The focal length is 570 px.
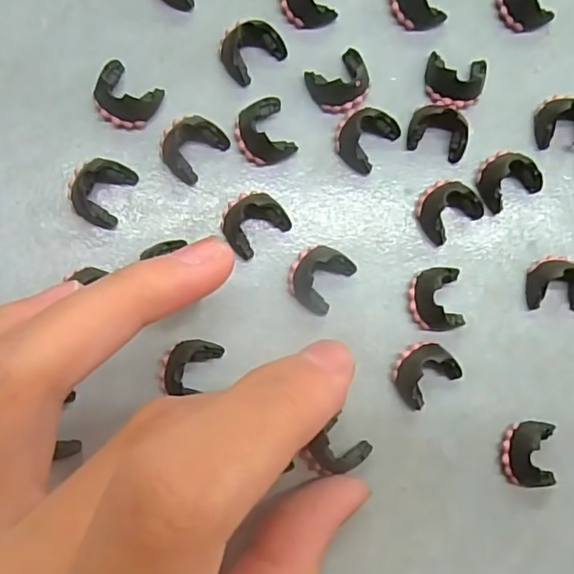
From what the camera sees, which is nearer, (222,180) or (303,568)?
(303,568)

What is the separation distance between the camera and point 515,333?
0.149 meters

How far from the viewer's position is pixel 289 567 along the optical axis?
12.0 centimetres

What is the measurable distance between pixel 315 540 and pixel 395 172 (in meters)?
0.092

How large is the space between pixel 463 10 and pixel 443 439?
0.374 ft

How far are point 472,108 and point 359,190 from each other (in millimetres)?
39

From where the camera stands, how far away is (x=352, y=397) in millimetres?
144

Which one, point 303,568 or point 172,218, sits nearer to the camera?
point 303,568

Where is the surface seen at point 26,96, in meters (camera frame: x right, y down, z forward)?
(-0.065, -0.047, 0.142)

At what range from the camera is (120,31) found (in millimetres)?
146

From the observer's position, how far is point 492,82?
0.155m

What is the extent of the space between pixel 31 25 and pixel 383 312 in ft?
0.377

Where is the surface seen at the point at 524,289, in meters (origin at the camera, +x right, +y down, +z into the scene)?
(0.062, 0.001, 0.150)

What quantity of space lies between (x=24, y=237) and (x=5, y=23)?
5.5 centimetres

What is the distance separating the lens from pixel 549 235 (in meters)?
0.152

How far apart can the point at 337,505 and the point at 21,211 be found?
0.336 feet

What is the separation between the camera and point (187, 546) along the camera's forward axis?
0.224 ft

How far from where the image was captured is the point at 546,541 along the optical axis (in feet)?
0.474

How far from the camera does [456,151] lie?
0.494ft

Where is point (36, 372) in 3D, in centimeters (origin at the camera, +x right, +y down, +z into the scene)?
(-4.1, 1.4, 9.3)

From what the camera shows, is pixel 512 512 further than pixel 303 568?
Yes
